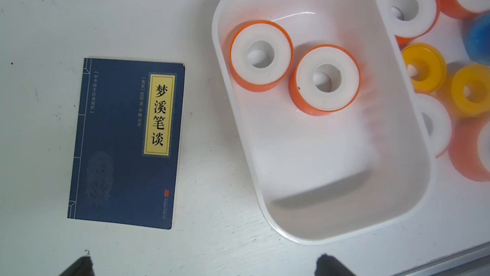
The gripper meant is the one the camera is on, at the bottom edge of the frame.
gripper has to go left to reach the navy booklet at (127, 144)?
Yep.
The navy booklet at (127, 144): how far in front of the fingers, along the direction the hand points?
Approx. 17.7 centimeters.
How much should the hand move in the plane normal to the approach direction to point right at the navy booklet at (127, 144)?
10.1 centimeters to the left / 3.8 centimeters down.
